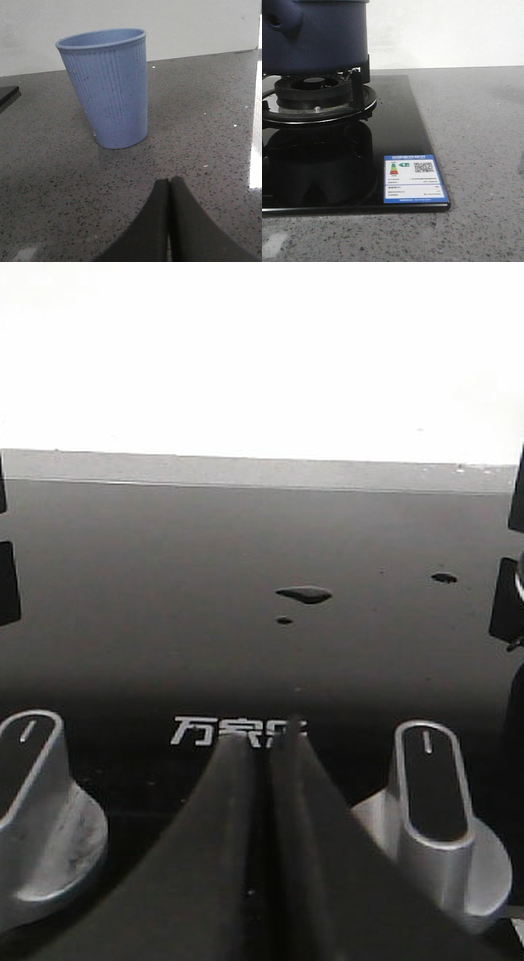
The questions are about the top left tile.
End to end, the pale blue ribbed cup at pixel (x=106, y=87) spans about 12.1 centimetres.
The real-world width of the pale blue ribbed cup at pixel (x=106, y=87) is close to 6.6 centimetres.
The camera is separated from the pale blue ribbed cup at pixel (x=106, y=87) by 23.2 centimetres.
